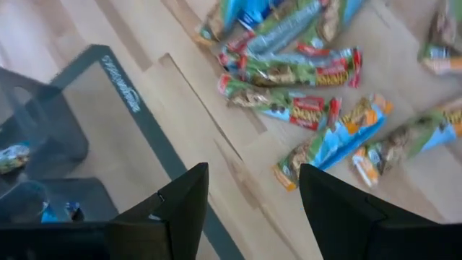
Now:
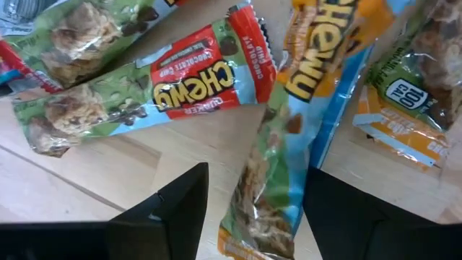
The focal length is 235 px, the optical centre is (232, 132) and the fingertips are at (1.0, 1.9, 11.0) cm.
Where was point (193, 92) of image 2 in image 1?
[305, 115]
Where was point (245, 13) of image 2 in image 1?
[337, 102]
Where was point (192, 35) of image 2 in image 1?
[315, 97]
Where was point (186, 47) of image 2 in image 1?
[311, 100]
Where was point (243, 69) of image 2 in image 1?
[325, 119]
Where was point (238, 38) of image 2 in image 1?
[330, 108]
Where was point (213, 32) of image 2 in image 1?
[323, 101]
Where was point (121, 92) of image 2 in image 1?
[280, 100]
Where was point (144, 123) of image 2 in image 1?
[278, 115]
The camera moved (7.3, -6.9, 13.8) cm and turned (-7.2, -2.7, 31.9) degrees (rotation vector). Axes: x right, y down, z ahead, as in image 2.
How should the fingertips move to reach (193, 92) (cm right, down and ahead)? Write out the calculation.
Match in image 1: (305, 115)
Lens distortion: small
With the camera's turn undone = (305, 115) rotated by (7.2, 2.7, -31.9) degrees = (290, 45)
Disparity in x = 290 - 193 = 97 px
Pixels from centre = 290 - 232 = 58 px
Depth = (focal length * move right - pixels from centre * move ahead) / disparity = (235 * 7.3 - 58 * 13.8) / 97 = (1715.5 - 800.4) / 97 = 915.1 / 97 = 9.4 cm
Right of the camera = (x - centre x) * depth / focal length = (193 - 232) * 9.4 / 235 = -1.6 cm
Down from the camera = (y - centre y) * depth / focal length = (92 - 132) * 9.4 / 235 = -1.6 cm
From the fingertips = (right, down, depth) - fingertips = (-1.6, -1.6, 9.4) - (1.0, 1.9, 11.0) = (-2.6, -3.5, -1.6) cm
Would the fingertips close on that exact spot? no
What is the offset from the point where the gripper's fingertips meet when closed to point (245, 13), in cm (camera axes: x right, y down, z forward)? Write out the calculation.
Match in image 1: (337, 102)
Lens distortion: small
With the camera's turn undone = (337, 102) rotated by (7.2, 2.7, -31.9) degrees = (312, 14)
Disparity in x = 312 - 245 = 67 px
Pixels from centre = 312 - 232 = 80 px
Depth = (focal length * move right - pixels from centre * move ahead) / disparity = (235 * 7.3 - 80 * 13.8) / 67 = (1715.5 - 1104) / 67 = 611.5 / 67 = 9.1 cm
Right of the camera = (x - centre x) * depth / focal length = (245 - 232) * 9.1 / 235 = 0.5 cm
Down from the camera = (y - centre y) * depth / focal length = (13 - 132) * 9.1 / 235 = -4.6 cm
From the fingertips = (right, down, depth) - fingertips = (0.5, -4.6, 9.1) - (1.0, 1.9, 11.0) = (-0.5, -6.5, -1.9) cm
Would the fingertips close on that exact spot? no
